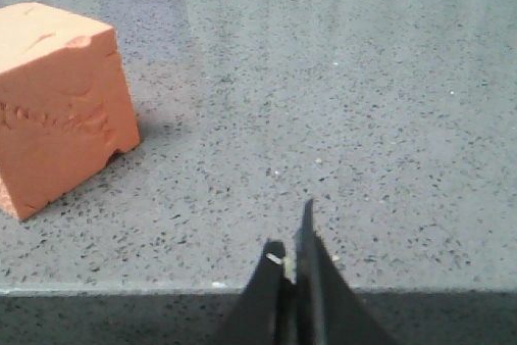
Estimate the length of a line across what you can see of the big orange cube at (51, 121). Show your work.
True size ≈ 8.4 cm
Edge pixels: (51, 7), (51, 201)
Size in the image = 201 - 7 = 194 px
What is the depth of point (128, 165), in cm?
22.6
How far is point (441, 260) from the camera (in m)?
0.178
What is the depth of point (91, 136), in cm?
21.3
